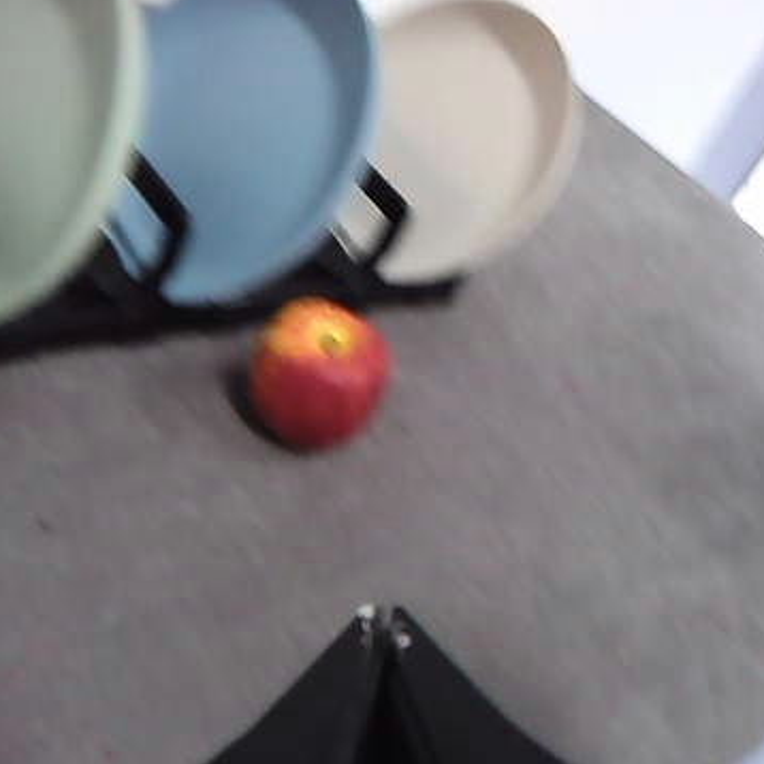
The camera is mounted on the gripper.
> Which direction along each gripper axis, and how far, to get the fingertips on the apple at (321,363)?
left: 1.2 inches, then down: 2.2 inches, then forward: 13.4 inches
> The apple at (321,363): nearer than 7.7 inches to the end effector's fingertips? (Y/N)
N
